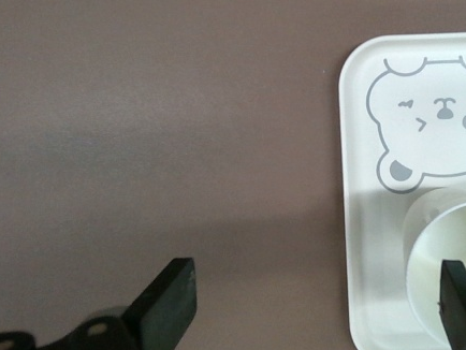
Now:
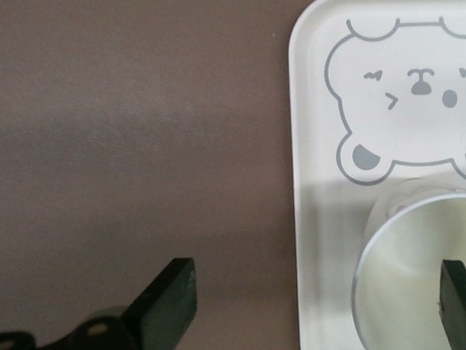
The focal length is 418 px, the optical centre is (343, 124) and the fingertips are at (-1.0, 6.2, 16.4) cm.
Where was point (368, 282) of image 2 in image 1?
[407, 272]
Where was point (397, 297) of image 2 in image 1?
[430, 285]
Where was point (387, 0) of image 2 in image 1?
[418, 43]
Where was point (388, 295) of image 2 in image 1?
[422, 284]
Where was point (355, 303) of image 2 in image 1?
[393, 291]
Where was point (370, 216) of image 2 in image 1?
[405, 219]
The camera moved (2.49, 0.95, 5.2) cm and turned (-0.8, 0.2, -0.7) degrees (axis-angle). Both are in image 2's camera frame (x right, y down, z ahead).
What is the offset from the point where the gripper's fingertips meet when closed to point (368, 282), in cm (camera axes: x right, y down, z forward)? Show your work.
Match in image 1: (407, 272)
Lens distortion: small
With the camera's turn undone = (407, 272) rotated by (0.8, -0.2, 0.7) degrees = (403, 266)
Disparity in x = 403 - 368 = 35 px
Pixels from centre = 403 - 343 = 60 px
Depth = (focal length * move right - pixels from centre * move ahead) / disparity = (418 * 2.49 - 60 * 5.2) / 35 = (1040.82 - 312) / 35 = 728.82 / 35 = 20.8 cm
Right of the camera = (x - centre x) * depth / focal length = (368 - 343) * 20.8 / 418 = 1.2 cm
Down from the camera = (y - centre y) * depth / focal length = (282 - 124) * 20.8 / 418 = 7.9 cm
From the fingertips = (right, down, depth) - fingertips = (1.2, 7.9, 20.8) - (-1.0, 6.2, 16.4) = (2.2, 1.7, 4.4) cm
Between the fingers? no
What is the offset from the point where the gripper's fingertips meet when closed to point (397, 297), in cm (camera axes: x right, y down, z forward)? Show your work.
Match in image 1: (430, 285)
Lens distortion: small
With the camera's turn undone = (430, 285) rotated by (0.8, -0.2, 0.7) degrees = (426, 279)
Disparity in x = 426 - 397 = 29 px
Pixels from centre = 426 - 343 = 83 px
Depth = (focal length * move right - pixels from centre * move ahead) / disparity = (418 * 2.49 - 83 * 5.2) / 29 = (1040.82 - 431.6) / 29 = 609.22 / 29 = 21.0 cm
Right of the camera = (x - centre x) * depth / focal length = (397 - 343) * 21.0 / 418 = 2.7 cm
Down from the camera = (y - centre y) * depth / focal length = (297 - 124) * 21.0 / 418 = 8.7 cm
From the fingertips = (right, down, depth) - fingertips = (2.7, 8.7, 21.0) - (-1.0, 6.2, 16.4) = (3.7, 2.5, 4.6) cm
Between the fingers? no
